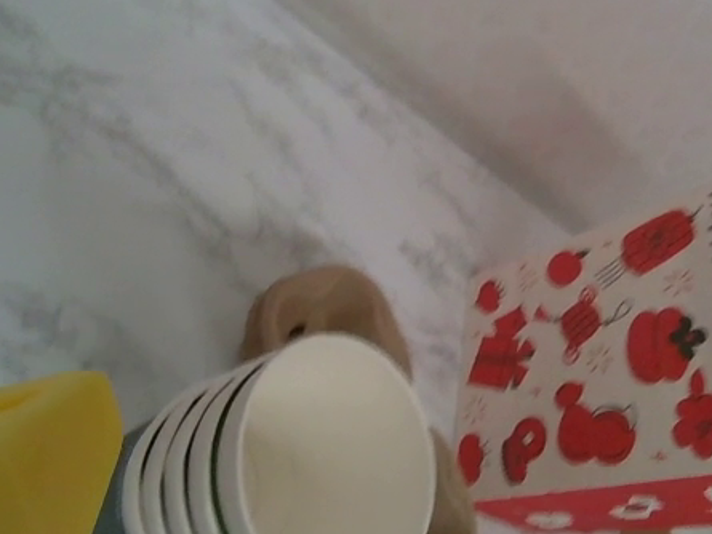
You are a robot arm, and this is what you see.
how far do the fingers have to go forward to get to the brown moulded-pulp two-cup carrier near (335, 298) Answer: 259 mm.
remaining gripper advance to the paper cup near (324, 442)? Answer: 112 mm.
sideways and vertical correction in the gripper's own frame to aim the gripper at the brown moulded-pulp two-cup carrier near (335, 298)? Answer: Left by 65 mm; down by 176 mm.
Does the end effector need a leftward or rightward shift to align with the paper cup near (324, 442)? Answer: Left.
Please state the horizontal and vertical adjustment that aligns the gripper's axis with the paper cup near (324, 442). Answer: Left by 46 mm; down by 139 mm.
